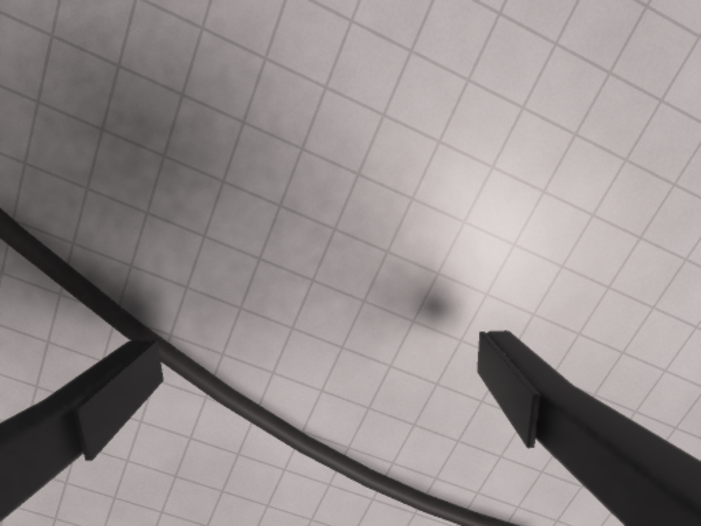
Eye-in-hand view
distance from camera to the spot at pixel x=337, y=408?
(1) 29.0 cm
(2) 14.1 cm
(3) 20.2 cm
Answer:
(2)
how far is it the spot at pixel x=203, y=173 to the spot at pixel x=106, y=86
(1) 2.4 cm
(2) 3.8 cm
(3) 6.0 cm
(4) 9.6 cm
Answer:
(2)
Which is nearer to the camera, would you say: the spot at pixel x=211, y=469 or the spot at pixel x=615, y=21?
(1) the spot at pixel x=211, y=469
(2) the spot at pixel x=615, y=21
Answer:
(2)
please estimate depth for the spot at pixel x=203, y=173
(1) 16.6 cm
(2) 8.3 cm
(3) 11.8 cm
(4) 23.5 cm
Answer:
(3)
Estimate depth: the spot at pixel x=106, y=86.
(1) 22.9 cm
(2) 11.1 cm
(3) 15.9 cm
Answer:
(2)
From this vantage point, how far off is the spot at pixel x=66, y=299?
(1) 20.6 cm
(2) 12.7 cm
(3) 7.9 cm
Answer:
(2)
